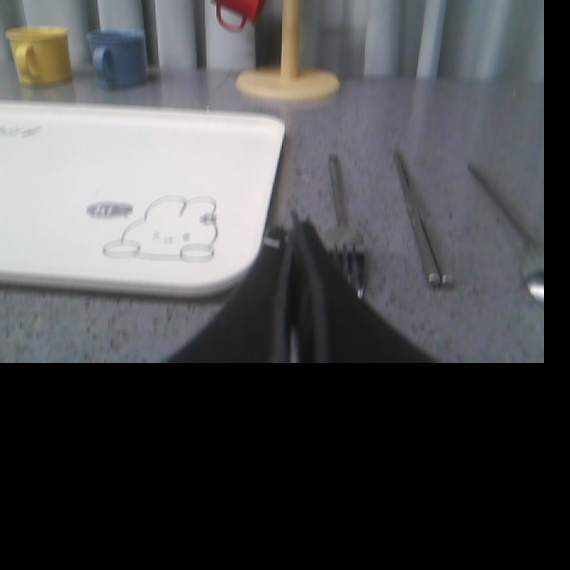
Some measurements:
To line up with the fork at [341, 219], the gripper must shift right.
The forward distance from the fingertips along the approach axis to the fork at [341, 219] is 7 in.
